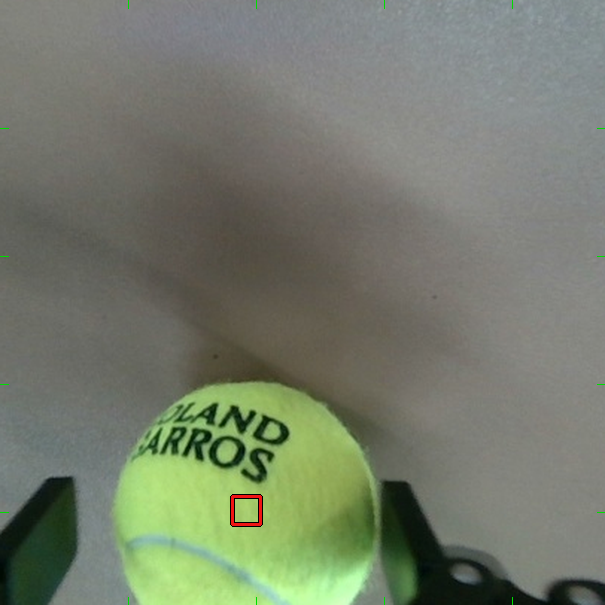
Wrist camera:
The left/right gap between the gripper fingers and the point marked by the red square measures 0.005 m right.
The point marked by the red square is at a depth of 0.121 m.
